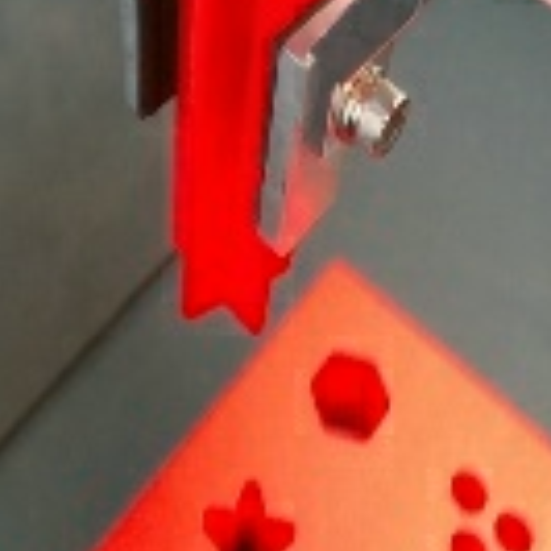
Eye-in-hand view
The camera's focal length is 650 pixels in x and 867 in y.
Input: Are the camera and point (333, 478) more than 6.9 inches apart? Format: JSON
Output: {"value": true}
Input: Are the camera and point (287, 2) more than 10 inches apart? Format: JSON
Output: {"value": false}
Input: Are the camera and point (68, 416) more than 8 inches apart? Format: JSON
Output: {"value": true}
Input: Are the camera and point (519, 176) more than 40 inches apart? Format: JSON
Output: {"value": false}
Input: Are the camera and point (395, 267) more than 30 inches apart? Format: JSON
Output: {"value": false}
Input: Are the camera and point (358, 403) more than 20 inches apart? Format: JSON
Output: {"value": false}
